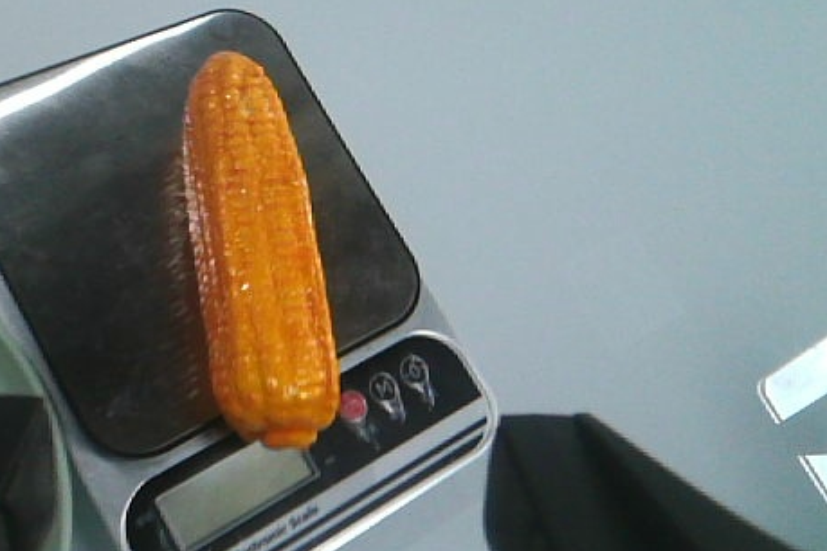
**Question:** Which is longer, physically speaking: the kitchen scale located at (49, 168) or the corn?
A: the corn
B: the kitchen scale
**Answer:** B

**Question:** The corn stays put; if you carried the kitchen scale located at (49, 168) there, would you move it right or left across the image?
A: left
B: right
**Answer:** B

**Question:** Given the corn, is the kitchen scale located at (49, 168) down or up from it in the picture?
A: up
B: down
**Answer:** A

